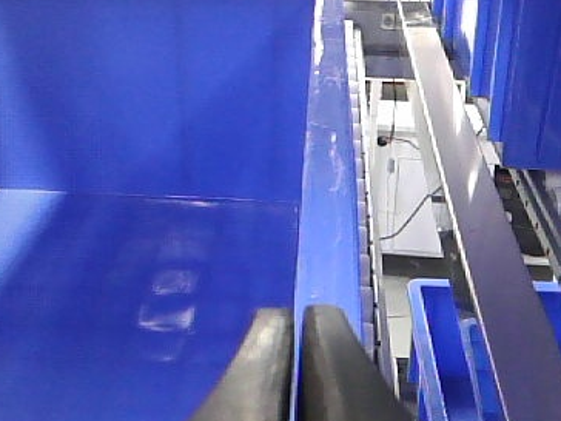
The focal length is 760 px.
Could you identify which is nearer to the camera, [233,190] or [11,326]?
[11,326]

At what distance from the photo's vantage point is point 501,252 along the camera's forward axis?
481 millimetres

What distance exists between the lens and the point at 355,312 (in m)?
0.206

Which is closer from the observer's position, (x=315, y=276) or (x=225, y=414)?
(x=225, y=414)

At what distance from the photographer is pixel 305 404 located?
0.098m

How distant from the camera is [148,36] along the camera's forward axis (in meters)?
0.523

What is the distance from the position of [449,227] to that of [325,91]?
0.726ft

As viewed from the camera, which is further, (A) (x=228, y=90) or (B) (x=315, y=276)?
(A) (x=228, y=90)

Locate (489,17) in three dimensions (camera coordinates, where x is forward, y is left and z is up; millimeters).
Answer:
(671, -186, 172)

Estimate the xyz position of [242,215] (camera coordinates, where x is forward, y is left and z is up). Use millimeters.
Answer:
(565, 28, -3)

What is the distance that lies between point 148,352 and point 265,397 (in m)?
0.360

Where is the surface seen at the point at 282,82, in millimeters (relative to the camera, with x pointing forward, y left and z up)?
(532, -2, 90)

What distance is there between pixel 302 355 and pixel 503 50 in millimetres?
548

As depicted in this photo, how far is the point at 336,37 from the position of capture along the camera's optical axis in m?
0.398

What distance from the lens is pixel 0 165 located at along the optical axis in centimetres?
58.3

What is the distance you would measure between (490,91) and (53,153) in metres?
0.350

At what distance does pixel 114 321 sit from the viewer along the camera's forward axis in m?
0.460

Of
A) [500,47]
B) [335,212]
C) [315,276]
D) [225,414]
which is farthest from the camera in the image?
[500,47]

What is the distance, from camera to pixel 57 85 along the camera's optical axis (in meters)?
0.546

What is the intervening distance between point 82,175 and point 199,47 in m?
0.139

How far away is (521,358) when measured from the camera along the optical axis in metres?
0.390

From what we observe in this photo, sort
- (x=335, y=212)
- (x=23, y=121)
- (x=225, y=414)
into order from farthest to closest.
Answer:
(x=23, y=121) → (x=335, y=212) → (x=225, y=414)

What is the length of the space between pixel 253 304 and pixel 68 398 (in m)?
0.122
